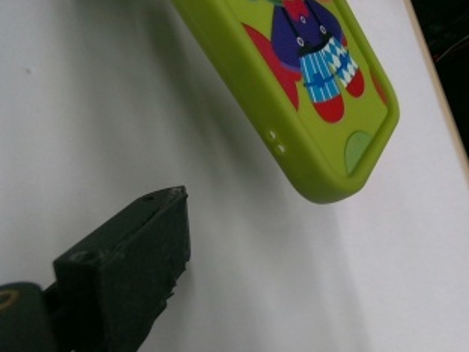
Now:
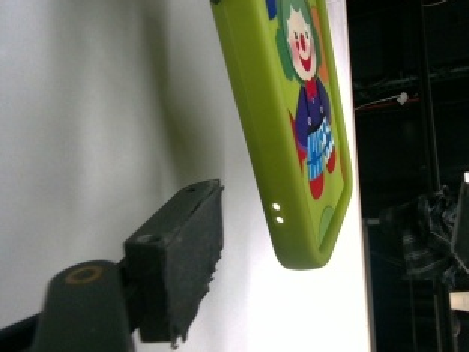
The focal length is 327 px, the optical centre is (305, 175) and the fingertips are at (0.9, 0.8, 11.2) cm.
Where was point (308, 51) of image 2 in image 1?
out of view
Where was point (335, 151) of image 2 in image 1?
[362, 73]
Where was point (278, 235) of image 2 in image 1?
[288, 166]
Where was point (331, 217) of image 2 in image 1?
[368, 143]
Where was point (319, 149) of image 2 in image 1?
[327, 71]
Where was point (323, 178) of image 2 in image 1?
[343, 101]
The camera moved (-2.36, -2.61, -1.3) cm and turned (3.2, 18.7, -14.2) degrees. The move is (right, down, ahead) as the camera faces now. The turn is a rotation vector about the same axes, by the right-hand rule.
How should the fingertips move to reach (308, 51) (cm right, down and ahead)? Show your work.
In image 1: out of view, so can't triangulate
Depth by eye ≈ 12.5 cm
Right of the camera = (x - centre x) * depth / focal length = (308 - 305) * 12.5 / 327 = 0.1 cm
Down from the camera = (y - centre y) * depth / focal length = (51 - 175) * 12.5 / 327 = -4.7 cm
From the fingertips = (right, down, depth) - fingertips = (0.1, -4.7, 12.5) - (0.9, 0.8, 11.2) = (-0.8, -5.5, 1.3) cm
Between the fingers? no
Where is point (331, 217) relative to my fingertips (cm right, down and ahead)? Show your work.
In image 1: (368, 143)
Lens distortion: small
Corrected for the turn = (368, 143) rotated by (-3.2, -18.7, 14.2) degrees = (265, 165)
Parallax in x = 265 - 331 = -66 px
Pixels from centre = 265 - 305 = -40 px
Depth = (focal length * move right - pixels from centre * move ahead) / parallax = (327 * (-2.36) - (-40) * (-1.3)) / (-66) = (-771.72 - 52) / (-66) = -823.72 / (-66) = 12.5 cm
Right of the camera = (x - centre x) * depth / focal length = (331 - 305) * 12.5 / 327 = 1.0 cm
Down from the camera = (y - centre y) * depth / focal length = (217 - 175) * 12.5 / 327 = 1.6 cm
From the fingertips = (right, down, depth) - fingertips = (1.0, 1.6, 12.5) - (0.9, 0.8, 11.2) = (0.1, 0.8, 1.3) cm
Between the fingers? maybe
